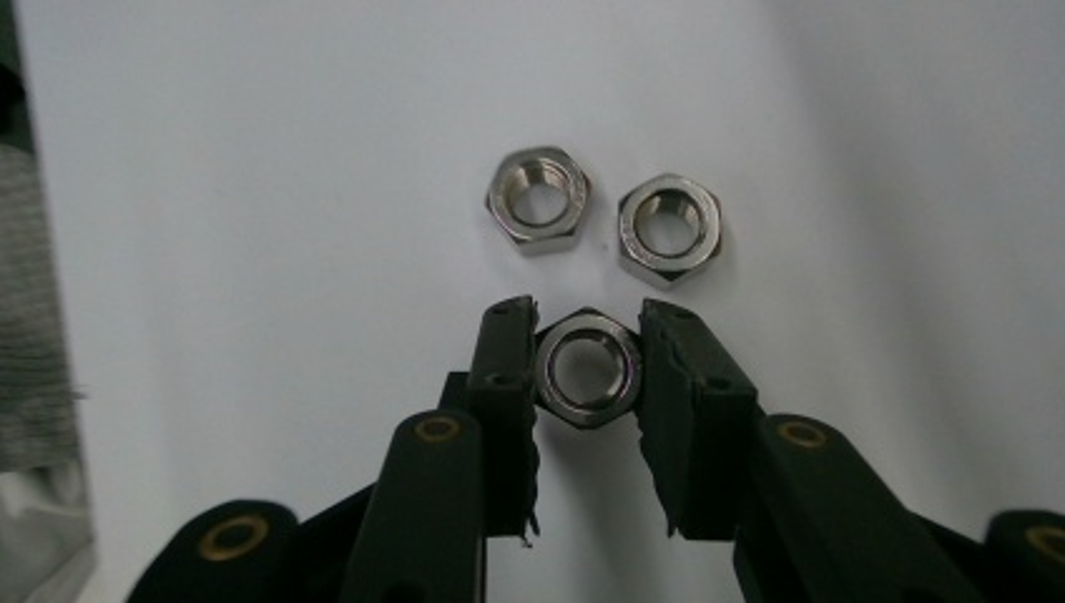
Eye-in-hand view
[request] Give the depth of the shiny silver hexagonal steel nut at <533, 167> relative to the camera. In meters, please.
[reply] 0.123
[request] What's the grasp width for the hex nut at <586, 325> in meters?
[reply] 0.018
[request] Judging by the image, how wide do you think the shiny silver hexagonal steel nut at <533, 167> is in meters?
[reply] 0.021
